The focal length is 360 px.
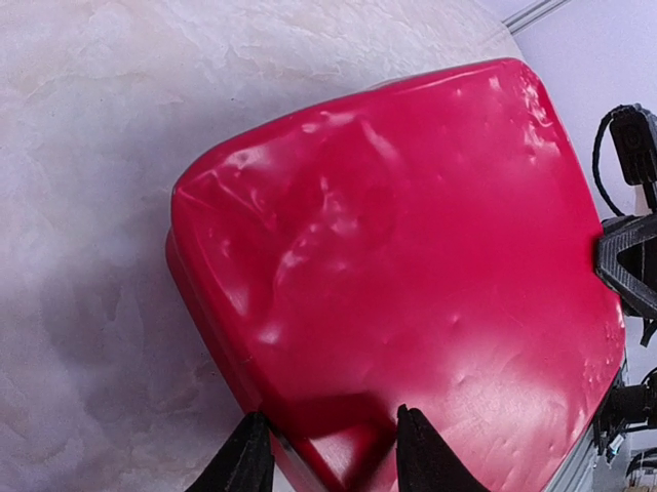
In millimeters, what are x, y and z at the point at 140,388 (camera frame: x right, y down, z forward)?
(-70, 52, 114)

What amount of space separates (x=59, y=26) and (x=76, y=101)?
2.06 inches

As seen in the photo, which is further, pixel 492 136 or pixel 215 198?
pixel 492 136

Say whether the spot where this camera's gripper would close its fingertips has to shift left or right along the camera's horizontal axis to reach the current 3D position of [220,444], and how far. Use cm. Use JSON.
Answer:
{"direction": "left", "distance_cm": 4.4}

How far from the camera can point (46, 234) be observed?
0.107 m

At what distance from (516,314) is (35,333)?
6.89 inches

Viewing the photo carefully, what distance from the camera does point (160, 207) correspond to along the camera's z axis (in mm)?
137

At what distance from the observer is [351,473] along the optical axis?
0.278 feet

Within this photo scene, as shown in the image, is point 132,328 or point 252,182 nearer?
point 252,182

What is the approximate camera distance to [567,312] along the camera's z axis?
13.5 cm

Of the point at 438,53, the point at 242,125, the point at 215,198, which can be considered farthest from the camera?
the point at 438,53

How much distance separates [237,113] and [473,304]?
0.460 feet

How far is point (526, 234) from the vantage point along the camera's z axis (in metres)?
0.129

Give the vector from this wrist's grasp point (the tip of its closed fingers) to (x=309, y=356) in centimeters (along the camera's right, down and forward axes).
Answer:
(-0.6, -2.4, -0.7)

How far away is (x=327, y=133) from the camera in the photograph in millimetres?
99

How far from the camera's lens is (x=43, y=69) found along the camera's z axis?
114mm

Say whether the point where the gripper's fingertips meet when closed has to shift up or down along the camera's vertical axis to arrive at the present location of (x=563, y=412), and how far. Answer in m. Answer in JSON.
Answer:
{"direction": "down", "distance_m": 0.023}

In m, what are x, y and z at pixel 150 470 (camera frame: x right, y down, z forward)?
(-0.067, 0.084, 0.106)

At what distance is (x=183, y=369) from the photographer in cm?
12.6

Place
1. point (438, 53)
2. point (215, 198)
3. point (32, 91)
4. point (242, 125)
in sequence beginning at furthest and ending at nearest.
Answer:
point (438, 53), point (242, 125), point (32, 91), point (215, 198)

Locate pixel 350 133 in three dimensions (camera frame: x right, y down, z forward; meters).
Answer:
(0.006, -0.033, 0.102)

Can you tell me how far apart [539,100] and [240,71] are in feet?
0.516

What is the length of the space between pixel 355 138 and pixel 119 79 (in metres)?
0.120

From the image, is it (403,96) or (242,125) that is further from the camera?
(242,125)

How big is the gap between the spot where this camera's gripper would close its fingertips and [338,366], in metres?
0.021

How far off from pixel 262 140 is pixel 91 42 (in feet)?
0.421

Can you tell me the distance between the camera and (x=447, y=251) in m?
0.110
